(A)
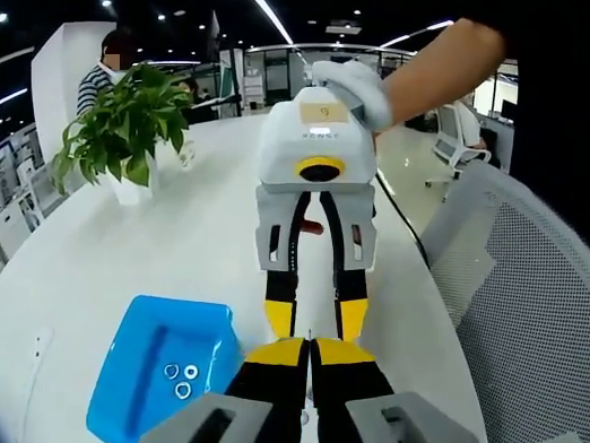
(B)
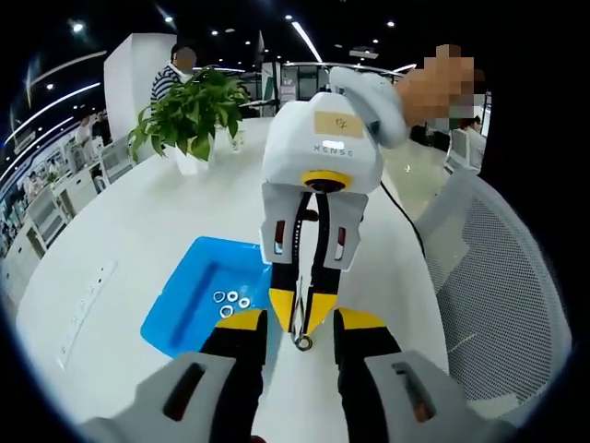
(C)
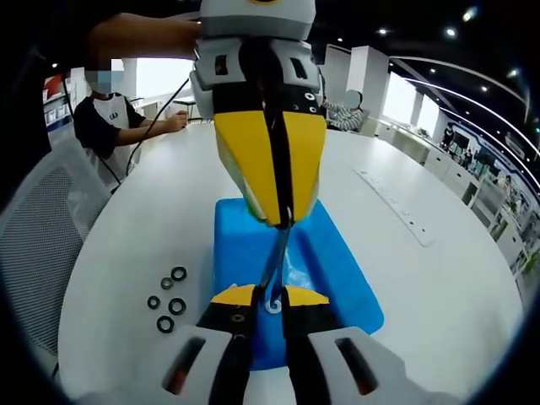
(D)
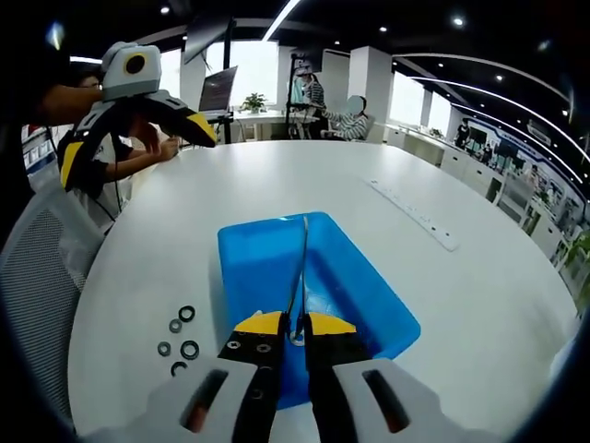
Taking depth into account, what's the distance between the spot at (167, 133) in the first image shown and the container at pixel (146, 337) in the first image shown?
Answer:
425 millimetres
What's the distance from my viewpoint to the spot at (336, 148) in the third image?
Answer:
569 millimetres
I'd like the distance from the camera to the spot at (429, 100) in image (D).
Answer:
3963 millimetres
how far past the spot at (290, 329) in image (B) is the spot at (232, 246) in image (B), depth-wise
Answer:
95 millimetres
